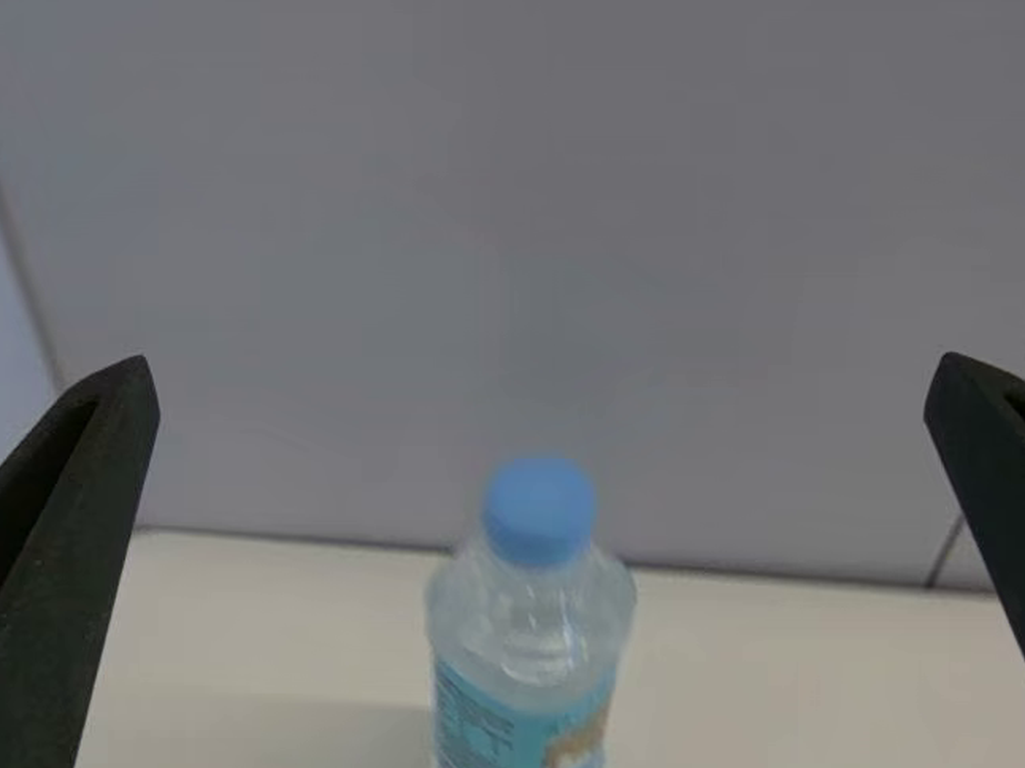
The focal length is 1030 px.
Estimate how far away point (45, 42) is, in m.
0.35
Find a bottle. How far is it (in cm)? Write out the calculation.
Location: (530, 592)
Edges: (429, 636), (614, 673)
Size in pixels = sqrt((614 - 429)^2 + (673 - 636)^2) = 189 px
Actual size ≈ 6.0 cm
Depth = focal length * actual size / size in pixels = 1030 * 6.0 / 189 = 32.7 cm
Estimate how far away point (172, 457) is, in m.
0.48
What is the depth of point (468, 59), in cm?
34.2
